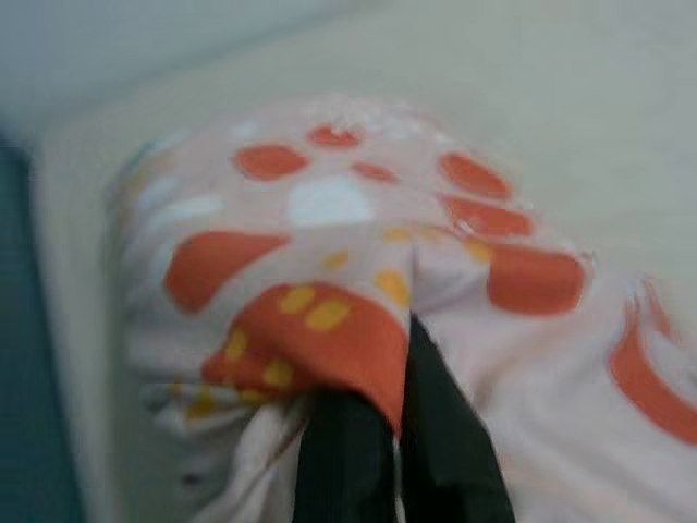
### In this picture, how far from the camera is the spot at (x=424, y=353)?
About 73 millimeters from the camera.

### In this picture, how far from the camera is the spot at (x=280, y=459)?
About 85 millimeters from the camera.

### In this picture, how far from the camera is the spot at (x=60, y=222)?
About 553 millimeters from the camera.

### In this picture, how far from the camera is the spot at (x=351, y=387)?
About 67 millimeters from the camera.

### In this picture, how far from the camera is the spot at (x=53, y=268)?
About 503 millimeters from the camera.

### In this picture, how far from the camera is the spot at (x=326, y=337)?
About 76 millimeters from the camera.

